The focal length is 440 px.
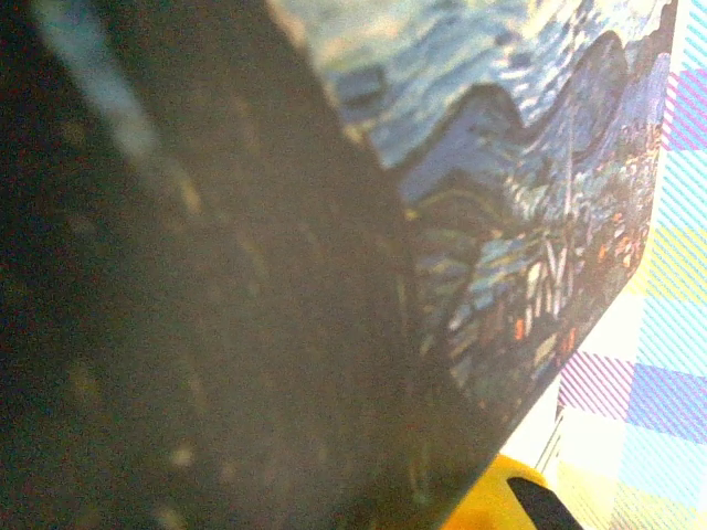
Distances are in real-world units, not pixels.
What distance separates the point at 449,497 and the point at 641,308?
603mm

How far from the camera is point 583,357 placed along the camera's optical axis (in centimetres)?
59.3

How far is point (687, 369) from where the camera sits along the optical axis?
524mm

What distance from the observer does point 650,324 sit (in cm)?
54.1

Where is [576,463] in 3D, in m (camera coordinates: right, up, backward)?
(0.331, -0.285, -0.621)

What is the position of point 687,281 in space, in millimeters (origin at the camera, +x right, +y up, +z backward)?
(406, -17, -511)

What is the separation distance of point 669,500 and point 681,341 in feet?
0.705

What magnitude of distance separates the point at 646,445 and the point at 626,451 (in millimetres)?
26

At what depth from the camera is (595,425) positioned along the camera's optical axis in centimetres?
59.8

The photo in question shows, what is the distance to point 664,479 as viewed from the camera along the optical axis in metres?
0.557

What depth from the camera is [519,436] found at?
0.422 m

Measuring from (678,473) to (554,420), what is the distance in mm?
162

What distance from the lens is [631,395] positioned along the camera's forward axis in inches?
22.24

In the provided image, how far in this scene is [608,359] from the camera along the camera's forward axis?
1.889ft

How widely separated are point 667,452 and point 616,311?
189 mm

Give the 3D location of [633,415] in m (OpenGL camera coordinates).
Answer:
(0.378, -0.197, -0.567)

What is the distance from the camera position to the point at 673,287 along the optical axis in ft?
1.706
